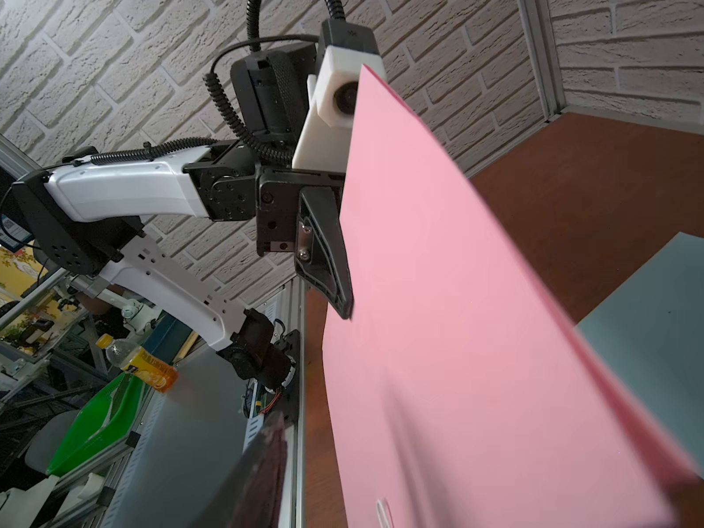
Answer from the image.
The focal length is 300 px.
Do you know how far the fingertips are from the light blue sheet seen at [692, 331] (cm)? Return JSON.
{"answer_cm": 36.7}

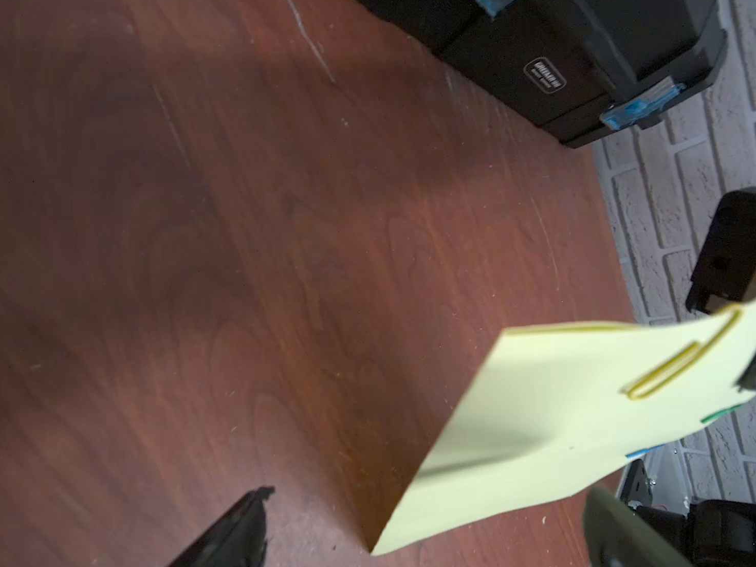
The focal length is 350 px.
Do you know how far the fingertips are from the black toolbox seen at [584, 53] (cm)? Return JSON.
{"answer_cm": 35.5}

